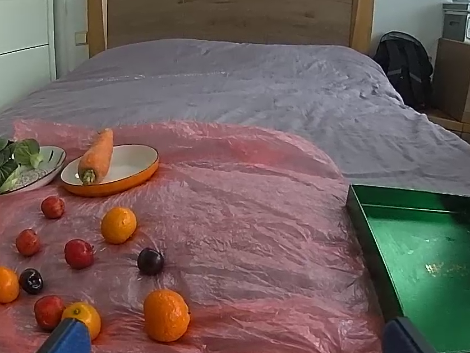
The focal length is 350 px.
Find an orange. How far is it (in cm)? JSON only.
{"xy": [167, 317], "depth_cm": 27.4}
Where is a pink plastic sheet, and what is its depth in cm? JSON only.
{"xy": [242, 208], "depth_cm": 43.8}
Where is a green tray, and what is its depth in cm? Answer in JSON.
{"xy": [444, 269], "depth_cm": 36.0}
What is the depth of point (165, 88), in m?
1.04
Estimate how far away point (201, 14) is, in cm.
156.8
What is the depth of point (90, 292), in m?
0.32
